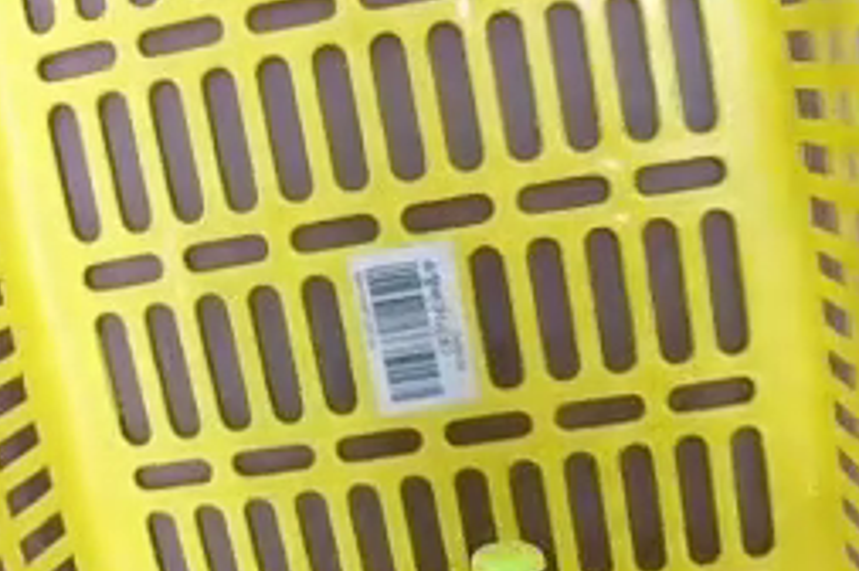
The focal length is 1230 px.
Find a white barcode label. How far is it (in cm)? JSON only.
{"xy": [409, 287], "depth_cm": 29.1}
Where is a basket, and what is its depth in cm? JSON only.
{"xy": [130, 117], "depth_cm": 28.5}
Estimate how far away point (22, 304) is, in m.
0.292
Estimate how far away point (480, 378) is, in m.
0.297
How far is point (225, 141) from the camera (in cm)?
28.8
